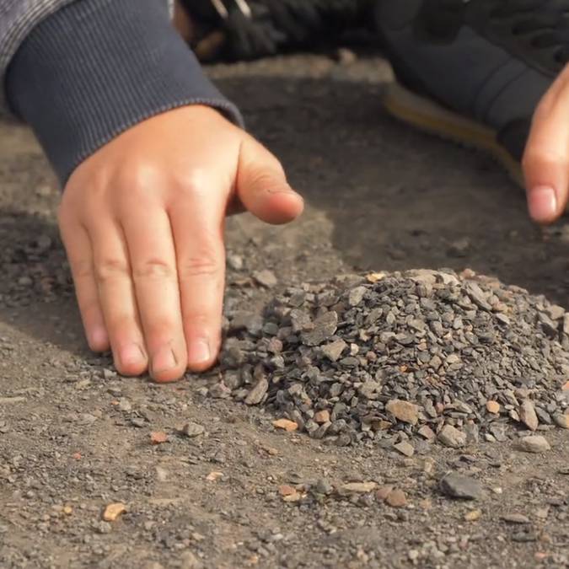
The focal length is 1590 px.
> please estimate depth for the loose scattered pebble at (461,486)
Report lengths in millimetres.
715 mm.
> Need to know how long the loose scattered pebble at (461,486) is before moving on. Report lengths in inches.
0.8 in.
